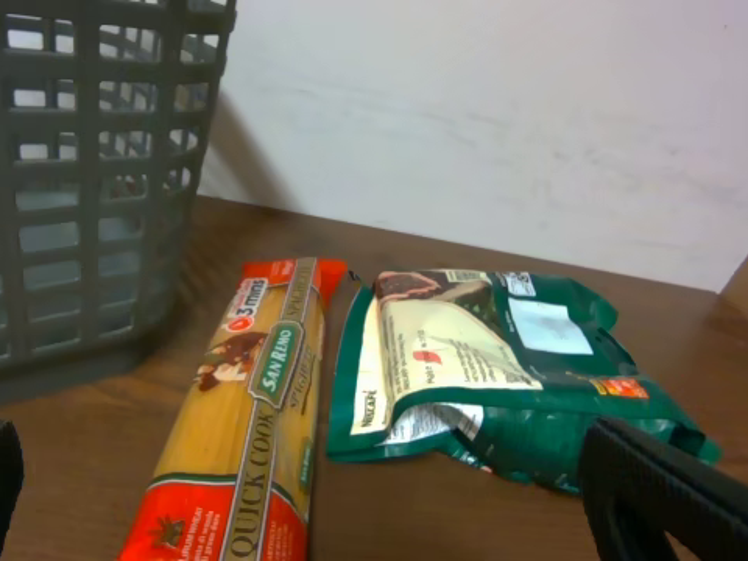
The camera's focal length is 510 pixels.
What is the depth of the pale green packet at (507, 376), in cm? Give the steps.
True span ≈ 19.8 cm
Edge pixels: (338, 354), (668, 397)
Span in the image = √((668 - 338)² + (397 - 354)²) = 333 px
Depth = focal length × true span / span in the image = 510 × 19.8 / 333 = 30.3 cm
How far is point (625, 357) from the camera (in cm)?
34.4
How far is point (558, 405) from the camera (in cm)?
27.2
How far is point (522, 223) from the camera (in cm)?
62.2
